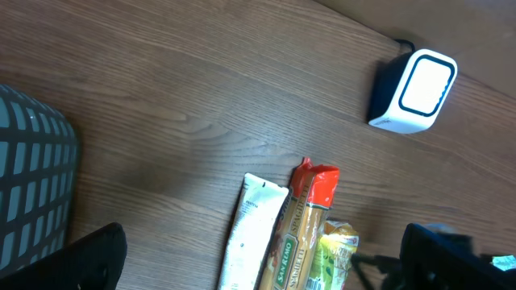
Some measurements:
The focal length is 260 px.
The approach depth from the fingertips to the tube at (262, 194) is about 23.9 cm.
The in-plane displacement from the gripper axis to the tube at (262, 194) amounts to 0.4 cm right and 15.8 cm down.
